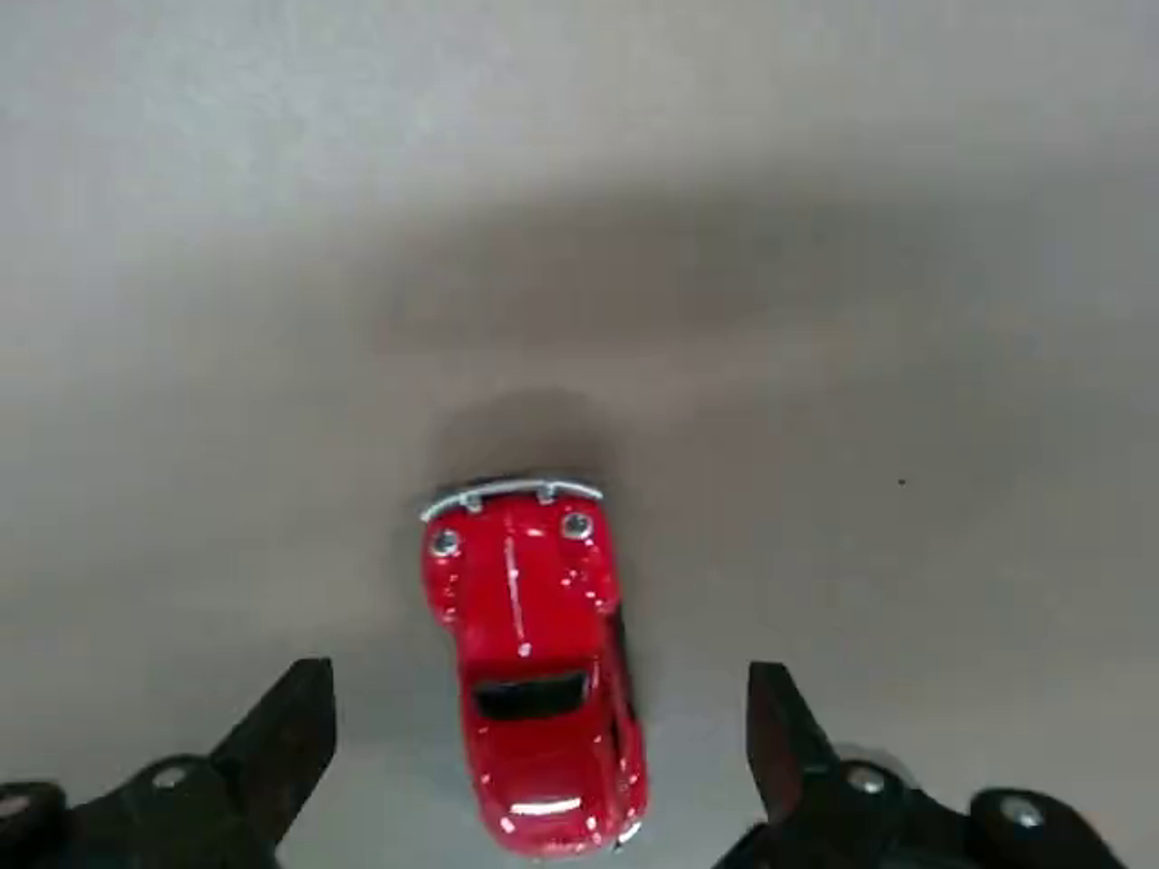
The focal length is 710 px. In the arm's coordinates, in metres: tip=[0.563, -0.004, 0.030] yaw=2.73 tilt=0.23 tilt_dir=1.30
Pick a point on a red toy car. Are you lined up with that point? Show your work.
Red toy car: at (531, 665)
Going straight down, the gripper lands at: (545, 668)
Offset right in the picture: about -0.004 m
Offset up in the picture: about 0.001 m
Picture right, in the arm's axes = (cos(yaw), sin(yaw)) = (cos(2.73), sin(2.73)) = (-0.916, 0.400)
Picture up, in the arm's axes = (-sin(yaw), cos(yaw)) = (-0.400, -0.916)
Move = offset right * picture right + offset up * picture up = -0.004 * (-0.916, 0.400) + 0.001 * (-0.400, -0.916) = (0.003, -0.003) m
Goal = tip + move = (0.563, -0.004) + (0.003, -0.003) = (0.566, -0.007) m
Distance to move = sqrt(0.003^2 + (-0.003)^2) = 0.004 m
Lined up (within 0.02 m)? 0.004 < 0.02, so yes
